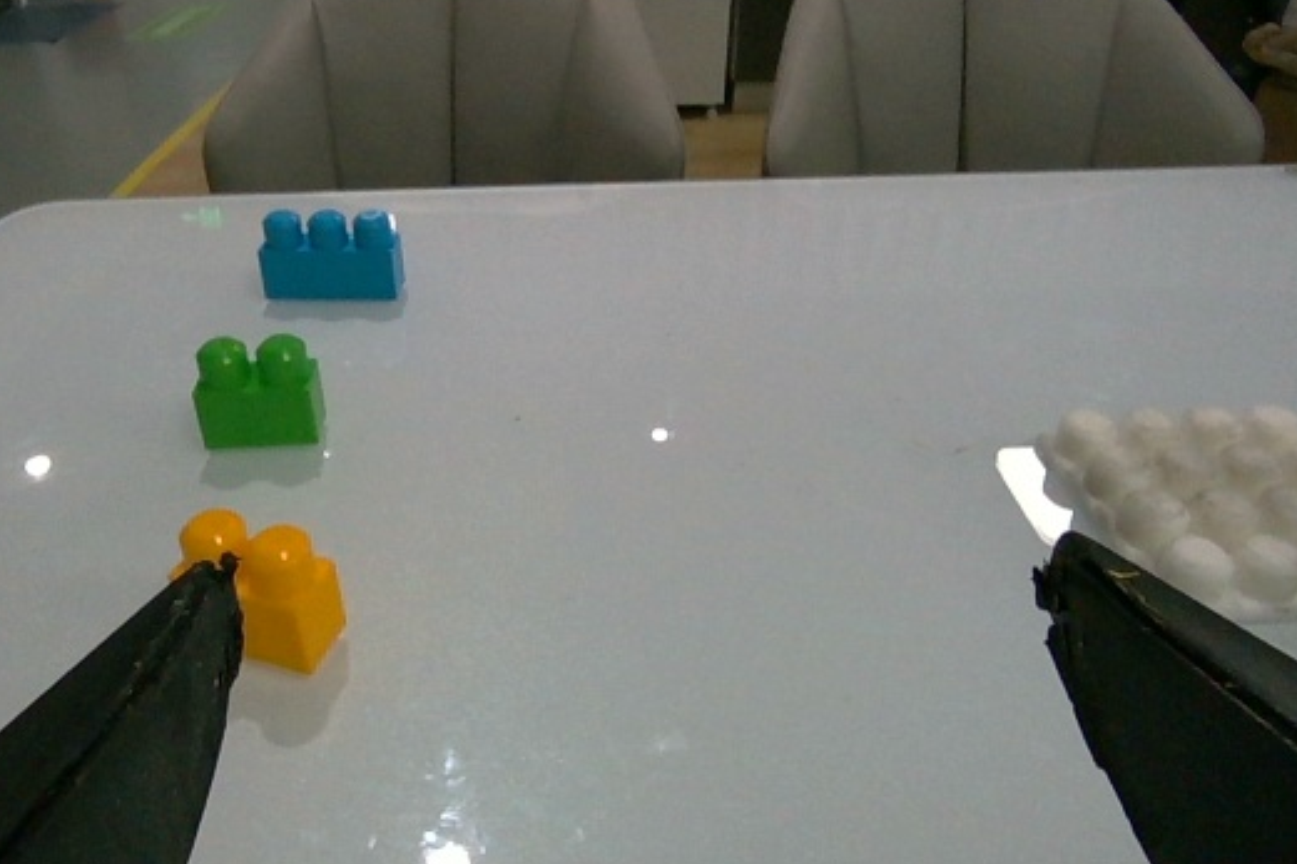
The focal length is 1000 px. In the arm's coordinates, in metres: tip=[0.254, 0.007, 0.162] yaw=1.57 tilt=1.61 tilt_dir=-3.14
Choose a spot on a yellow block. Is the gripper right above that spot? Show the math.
Yellow block: at (265, 583)
Spot straight below the gripper: below the image
Gap right in the image ≈ -0.108 m
Gap up in the image ≈ 0.227 m
Image right, in the arm's axes = (cos(yaw), sin(yaw)) = (cos(1.57), sin(1.57)) = (0.001, 1.000)
Image up, in the arm's axes = (-sin(yaw), cos(yaw)) = (-1.000, 0.001)
Move = gap right × image right + gap up × image up = -0.108 × (0.001, 1.000) + 0.227 × (-1.000, 0.001) = (-0.227, -0.108) m
New position = tip + move = (0.254, 0.007) + (-0.227, -0.108) = (0.027, -0.101) m
Distance to move = √((-0.227)² + (-0.108)²) = 0.251 m
Lined up (within 0.02 m)? 0.251 ≥ 0.02, so no
